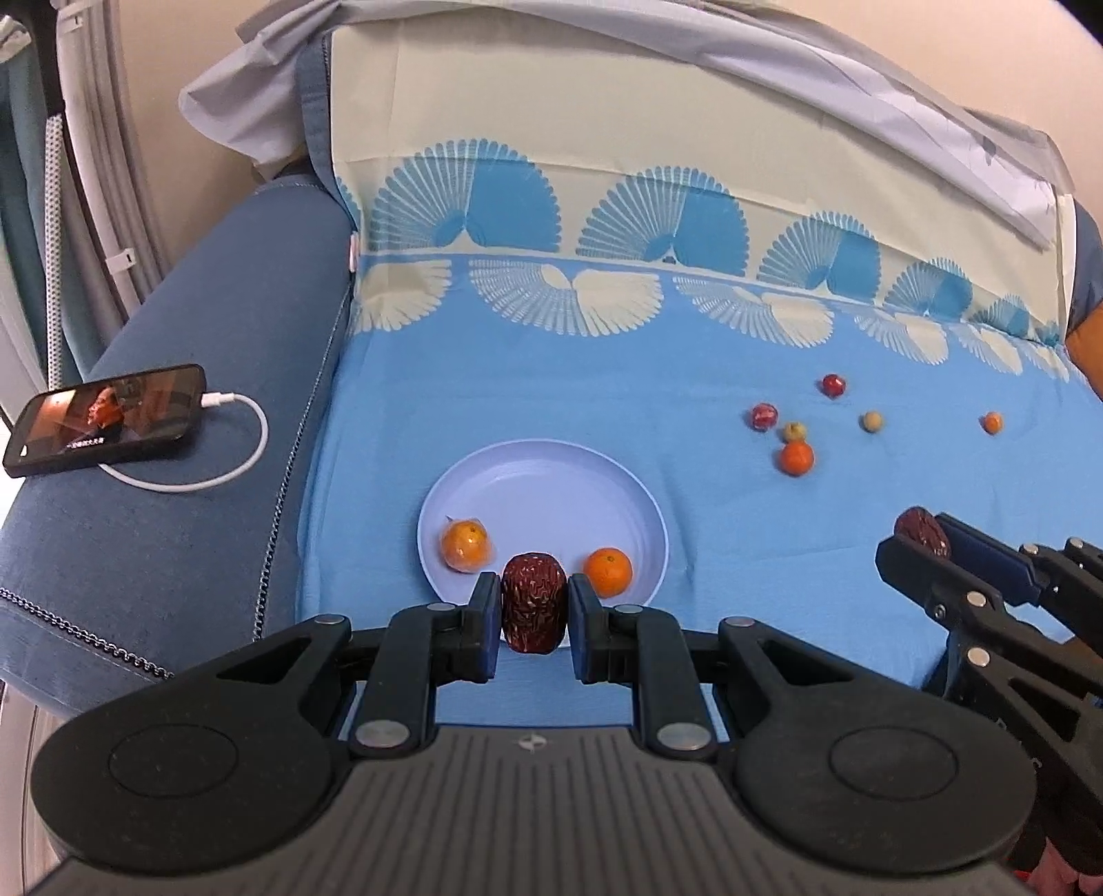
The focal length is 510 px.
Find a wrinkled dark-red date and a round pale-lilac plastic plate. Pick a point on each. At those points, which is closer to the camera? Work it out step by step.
Wrinkled dark-red date: at (533, 611), depth ~ 13.5 cm
Round pale-lilac plastic plate: at (545, 483), depth ~ 46.2 cm
Compare the depths: 13.5 < 46.2
Closer: wrinkled dark-red date
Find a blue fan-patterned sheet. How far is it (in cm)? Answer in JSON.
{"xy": [552, 387], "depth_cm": 56.9}
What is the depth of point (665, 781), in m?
0.051
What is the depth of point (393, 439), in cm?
49.3
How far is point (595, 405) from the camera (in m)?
0.553
